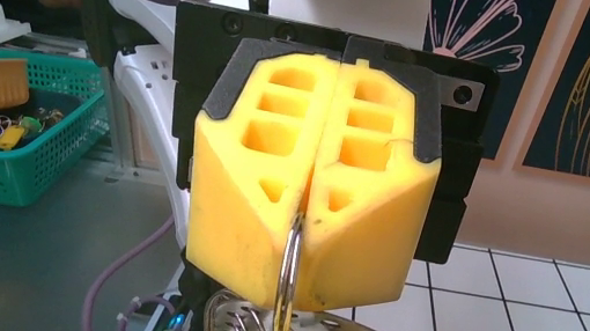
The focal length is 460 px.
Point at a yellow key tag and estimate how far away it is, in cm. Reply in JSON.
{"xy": [14, 133], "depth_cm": 58.6}
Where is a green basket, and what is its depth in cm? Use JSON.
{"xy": [14, 177], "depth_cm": 58.2}
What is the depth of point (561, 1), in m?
0.567
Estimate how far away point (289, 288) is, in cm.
7.4
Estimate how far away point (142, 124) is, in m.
0.432
